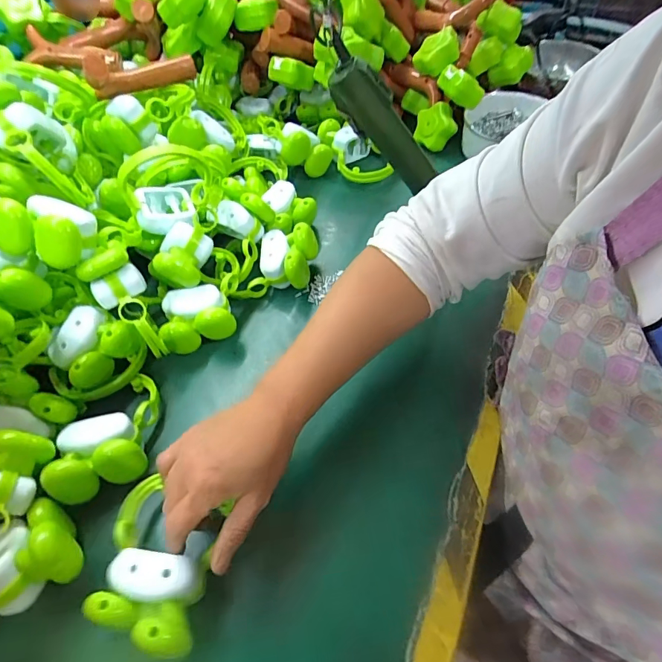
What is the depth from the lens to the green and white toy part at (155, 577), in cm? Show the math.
Edge pixels: (159, 474), (100, 626)
Physical size across the line of sight ≈ 13.1 cm
Size in the image = sqrt((159 - 100)^2 + (626 - 474)^2) = 163 px
Focal length ≈ 420 px
Depth = focal length * physical size / size in the image = 420 * 13.1 / 163 = 33.8 cm
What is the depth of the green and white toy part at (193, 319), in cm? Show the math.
Edge pixels: (160, 327), (236, 327)
Physical size across the line of sight ≈ 9.1 cm
Size in the image = 236 - 160 = 76 px
Depth = focal length * physical size / size in the image = 420 * 9.1 / 76 = 50.3 cm
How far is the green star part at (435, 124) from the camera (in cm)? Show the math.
Edge pixels: (449, 105), (418, 144)
Physical size across the line of sight ≈ 7.7 cm
Size in the image = sqrt((449 - 418)^2 + (144 - 105)^2) = 50 px
Depth = focal length * physical size / size in the image = 420 * 7.7 / 50 = 64.7 cm
